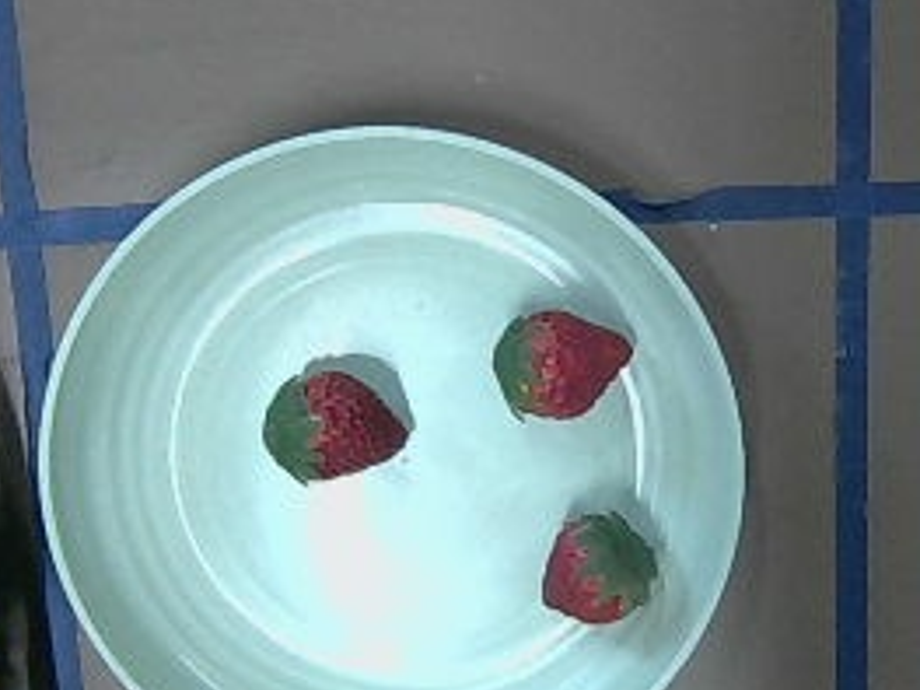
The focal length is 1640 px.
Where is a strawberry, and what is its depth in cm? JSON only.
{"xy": [561, 362], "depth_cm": 45.1}
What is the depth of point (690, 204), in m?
0.469
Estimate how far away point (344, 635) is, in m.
0.484
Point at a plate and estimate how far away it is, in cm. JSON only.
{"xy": [358, 614], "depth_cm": 48.3}
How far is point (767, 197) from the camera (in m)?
0.469
